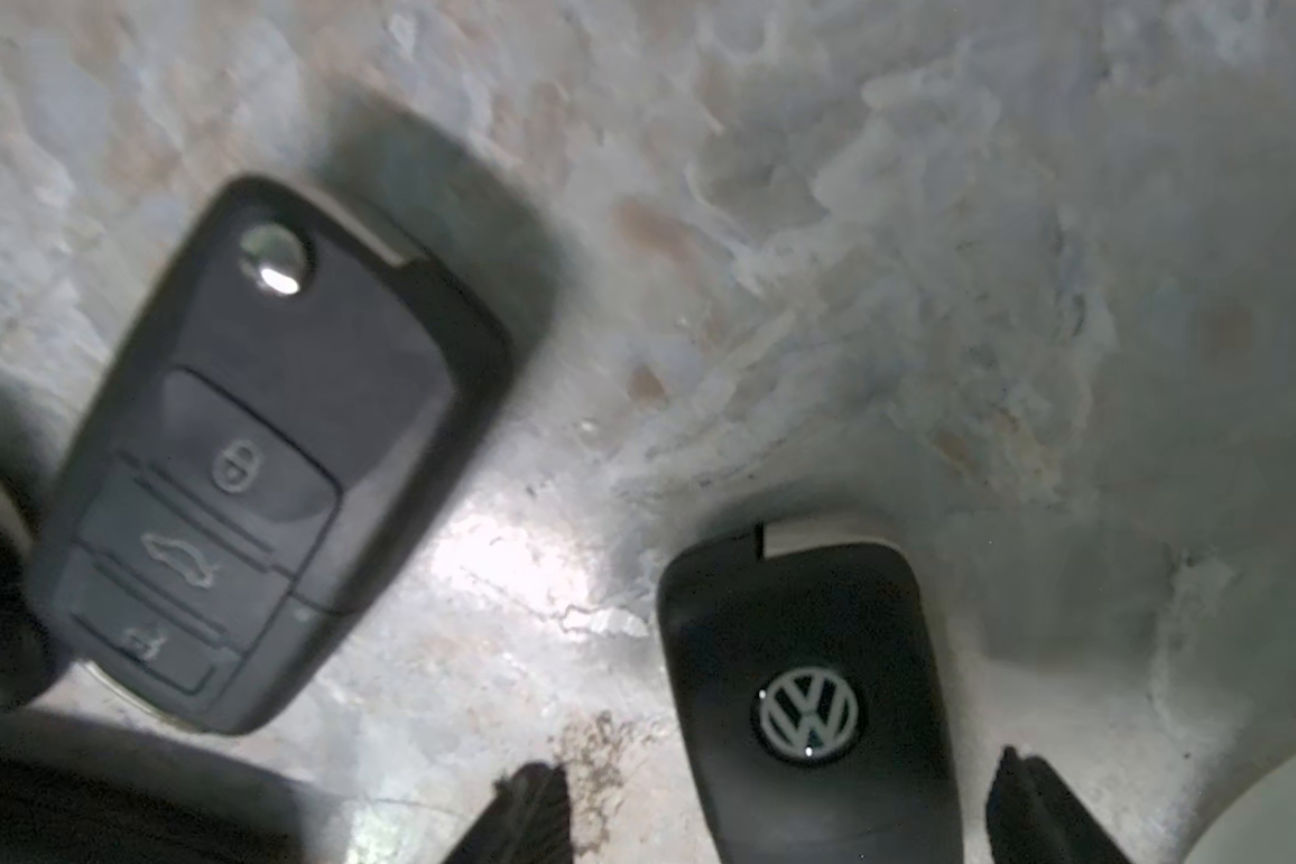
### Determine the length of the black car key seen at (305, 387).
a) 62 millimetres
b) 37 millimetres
a

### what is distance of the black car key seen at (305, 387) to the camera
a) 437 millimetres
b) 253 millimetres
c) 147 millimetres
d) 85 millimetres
d

